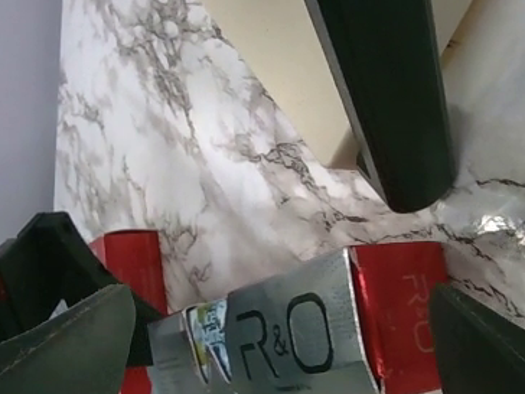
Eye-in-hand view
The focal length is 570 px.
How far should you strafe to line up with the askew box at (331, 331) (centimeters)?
1.5 centimeters right
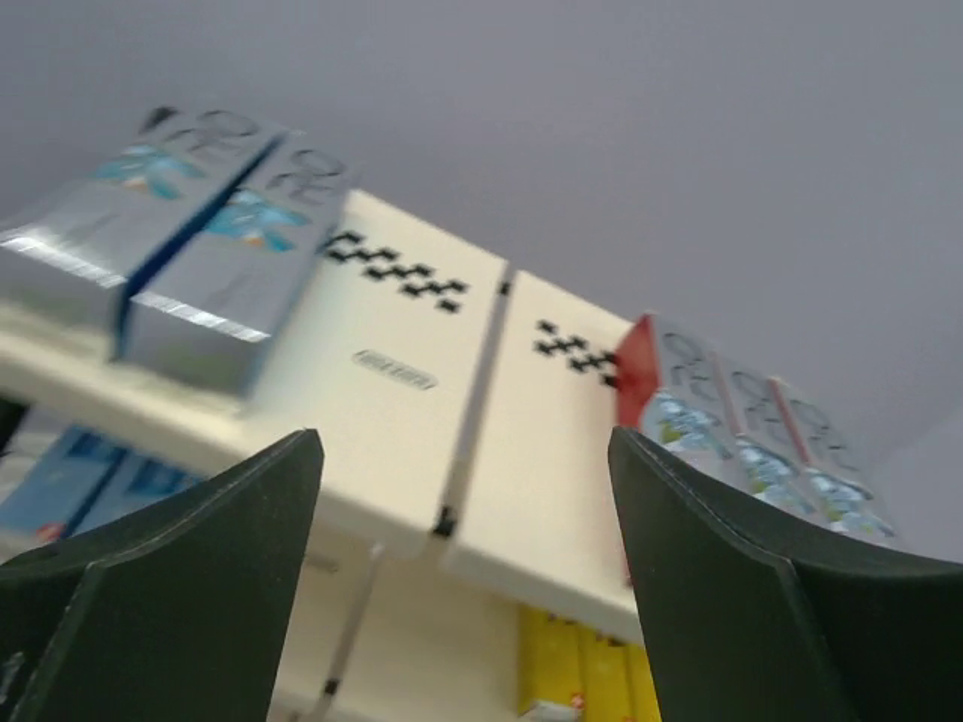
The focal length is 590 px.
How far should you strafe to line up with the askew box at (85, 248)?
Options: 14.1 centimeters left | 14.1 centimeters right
14.1 centimeters left
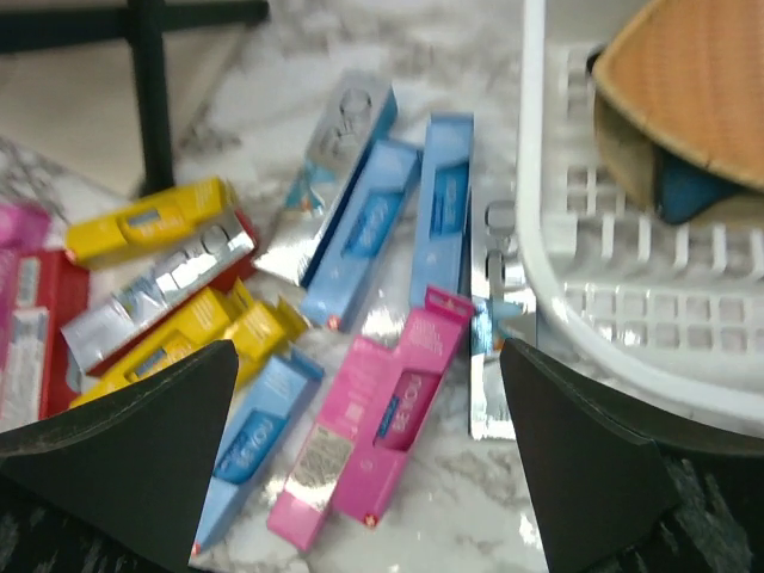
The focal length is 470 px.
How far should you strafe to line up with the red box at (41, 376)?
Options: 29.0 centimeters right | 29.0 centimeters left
29.0 centimeters left
